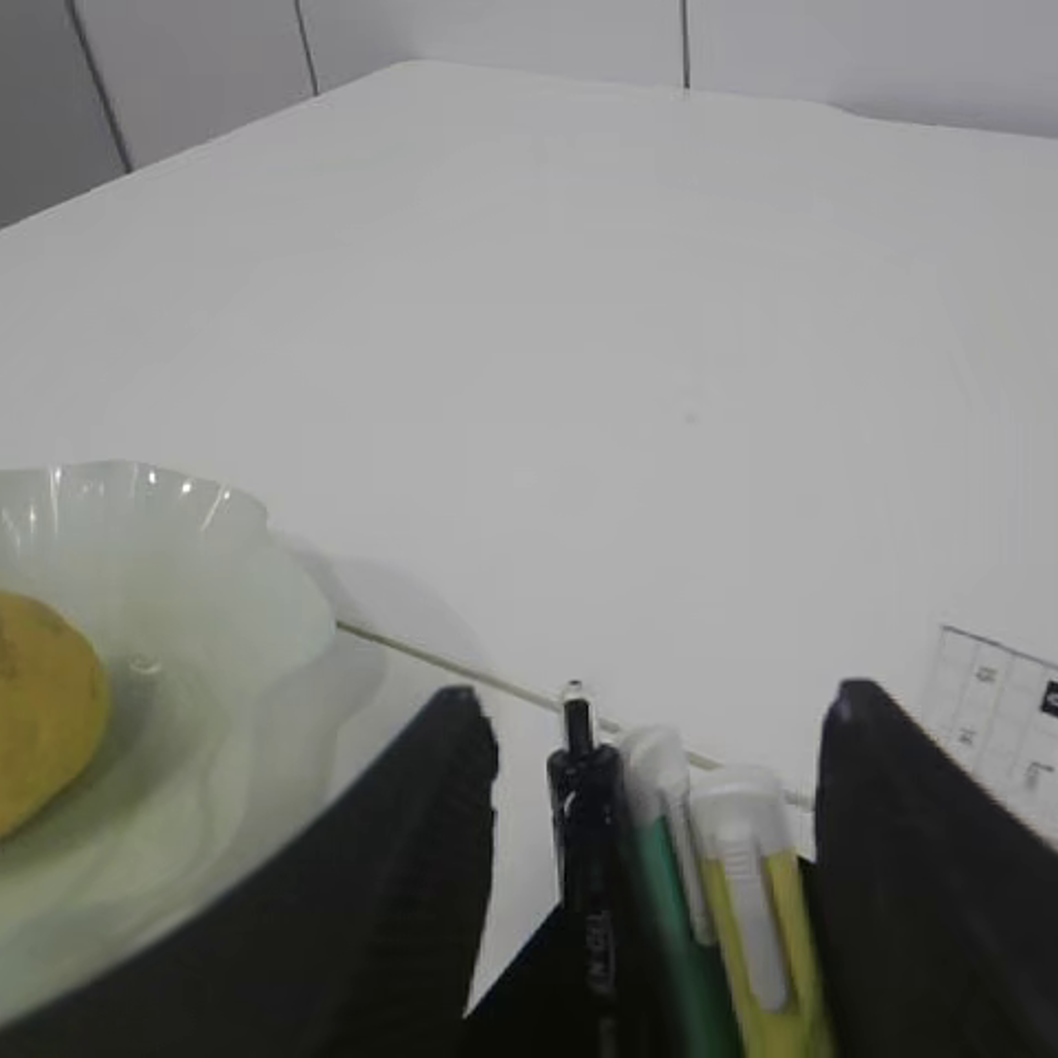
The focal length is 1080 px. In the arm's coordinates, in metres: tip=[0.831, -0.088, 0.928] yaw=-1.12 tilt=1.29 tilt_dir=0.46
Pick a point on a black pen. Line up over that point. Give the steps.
Black pen: at (589, 836)
Spot straight below the gripper: (659, 1022)
Offset right in the picture: about -0.010 m
Offset up in the picture: about 0.016 m
Picture right, in the arm's axes = (cos(yaw), sin(yaw)) = (cos(-1.12), sin(-1.12)) = (0.436, -0.900)
Picture up, in the arm's axes = (-sin(yaw), cos(yaw)) = (0.900, 0.436)
Move = offset right * picture right + offset up * picture up = -0.010 * (0.436, -0.900) + 0.016 * (0.900, 0.436) = (0.010, 0.016) m
Goal = tip + move = (0.831, -0.088) + (0.010, 0.016) = (0.841, -0.072) m
Distance to move = sqrt(0.010^2 + 0.016^2) = 0.019 m
Lined up before the move (within 0.02 m)? 0.019 < 0.02, so yes
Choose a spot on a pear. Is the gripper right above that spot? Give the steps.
Pear: at (18, 715)
Spot straight below the gripper: (659, 1022)
Offset right in the picture: about -0.171 m
Offset up in the picture: about 0.114 m
Picture right, in the arm's axes = (cos(yaw), sin(yaw)) = (cos(-1.12), sin(-1.12)) = (0.436, -0.900)
Picture up, in the arm's axes = (-sin(yaw), cos(yaw)) = (0.900, 0.436)
Move = offset right * picture right + offset up * picture up = -0.171 * (0.436, -0.900) + 0.114 * (0.900, 0.436) = (0.028, 0.204) m
Goal = tip + move = (0.831, -0.088) + (0.028, 0.204) = (0.859, 0.116) m
Distance to move = sqrt(0.028^2 + 0.204^2) = 0.206 m
Lined up (within 0.02 m)? 0.206 >= 0.02, so no
